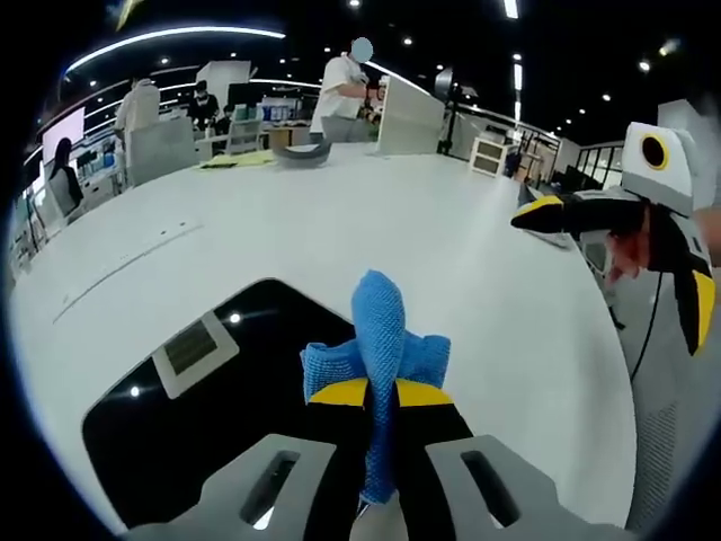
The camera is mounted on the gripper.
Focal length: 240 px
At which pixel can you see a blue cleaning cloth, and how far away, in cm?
(381, 333), 12 cm
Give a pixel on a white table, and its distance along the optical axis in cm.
(338, 225), 31 cm
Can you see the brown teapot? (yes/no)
no
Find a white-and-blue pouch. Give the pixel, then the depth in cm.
not in the image
